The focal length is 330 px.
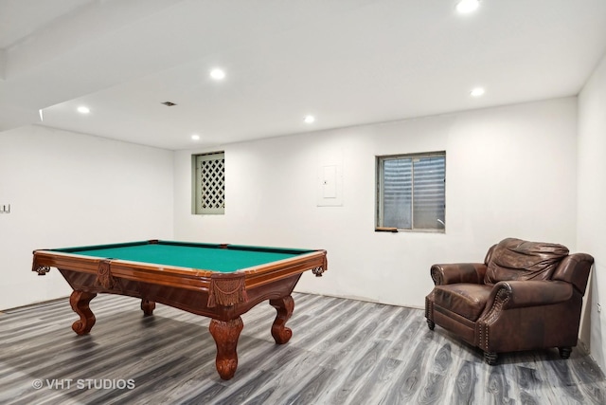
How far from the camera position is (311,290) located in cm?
490

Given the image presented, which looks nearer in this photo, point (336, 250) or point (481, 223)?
point (481, 223)

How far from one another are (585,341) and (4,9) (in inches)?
193

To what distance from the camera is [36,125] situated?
14.5ft

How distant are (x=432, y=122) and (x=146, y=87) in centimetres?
321

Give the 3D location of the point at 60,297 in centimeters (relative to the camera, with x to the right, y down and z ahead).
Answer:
(-343, 134, 463)

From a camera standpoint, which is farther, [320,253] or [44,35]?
[320,253]

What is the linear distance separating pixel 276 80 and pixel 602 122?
260cm

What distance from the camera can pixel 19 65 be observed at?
7.48 feet

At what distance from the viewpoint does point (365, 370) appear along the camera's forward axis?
8.18 feet

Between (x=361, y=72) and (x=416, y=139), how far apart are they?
169 centimetres

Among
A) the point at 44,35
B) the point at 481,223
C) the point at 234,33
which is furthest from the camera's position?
the point at 481,223

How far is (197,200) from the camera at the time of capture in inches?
243

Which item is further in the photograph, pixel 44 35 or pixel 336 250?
pixel 336 250

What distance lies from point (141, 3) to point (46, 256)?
8.49ft

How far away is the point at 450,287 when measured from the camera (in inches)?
120

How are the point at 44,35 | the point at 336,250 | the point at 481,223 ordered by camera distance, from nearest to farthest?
the point at 44,35 → the point at 481,223 → the point at 336,250

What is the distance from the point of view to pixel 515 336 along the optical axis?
2576 millimetres

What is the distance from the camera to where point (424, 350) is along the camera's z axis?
2838 millimetres

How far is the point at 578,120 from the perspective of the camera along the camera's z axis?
3266 mm

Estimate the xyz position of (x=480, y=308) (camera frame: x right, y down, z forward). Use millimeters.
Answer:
(1460, 872, 2695)

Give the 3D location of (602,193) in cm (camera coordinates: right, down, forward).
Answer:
(225, -6, 246)

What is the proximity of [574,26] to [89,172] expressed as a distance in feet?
19.0
